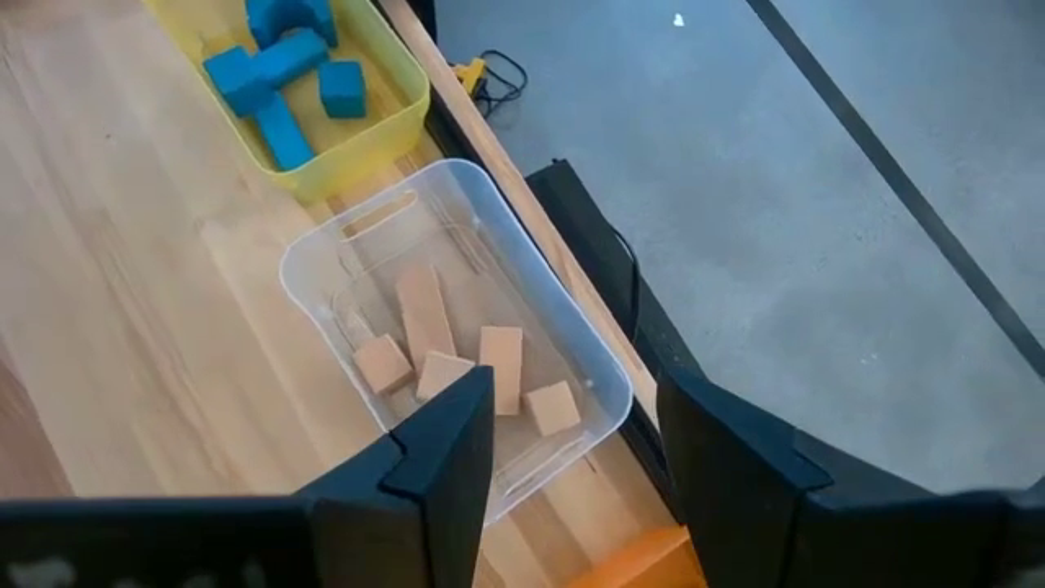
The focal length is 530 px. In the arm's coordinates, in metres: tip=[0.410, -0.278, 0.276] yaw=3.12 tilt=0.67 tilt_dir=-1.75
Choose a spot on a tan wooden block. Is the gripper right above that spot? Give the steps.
Tan wooden block: at (498, 337)
Going straight down, the gripper lands at: (498, 436)
Gap right in the image ≈ -0.003 m
Gap up in the image ≈ 0.068 m
Image right, in the arm's axes = (cos(yaw), sin(yaw)) = (cos(3.12), sin(3.12)) = (-1.000, 0.022)
Image up, in the arm's axes = (-sin(yaw), cos(yaw)) = (-0.022, -1.000)
Move = gap right · image right + gap up · image up = -0.003 · (-1.000, 0.022) + 0.068 · (-0.022, -1.000) = (0.002, -0.068) m
New position = tip + move = (0.410, -0.278) + (0.002, -0.068) = (0.412, -0.346) m
Distance to move = √(0.002² + (-0.068)²) = 0.068 m
Lined up (within 0.02 m)? 0.068 ≥ 0.02, so no
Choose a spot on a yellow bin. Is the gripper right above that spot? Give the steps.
Yellow bin: at (356, 146)
Going straight down, the gripper lands at: (498, 436)
Gap right in the image ≈ -0.106 m
Gap up in the image ≈ 0.191 m
Image right, in the arm's axes = (cos(yaw), sin(yaw)) = (cos(3.12), sin(3.12)) = (-1.000, 0.022)
Image up, in the arm's axes = (-sin(yaw), cos(yaw)) = (-0.022, -1.000)
Move = gap right · image right + gap up · image up = -0.106 · (-1.000, 0.022) + 0.191 · (-0.022, -1.000) = (0.102, -0.193) m
New position = tip + move = (0.410, -0.278) + (0.102, -0.193) = (0.512, -0.471) m
Distance to move = √(0.102² + (-0.193)²) = 0.218 m
Lined up (within 0.02 m)? 0.218 ≥ 0.02, so no
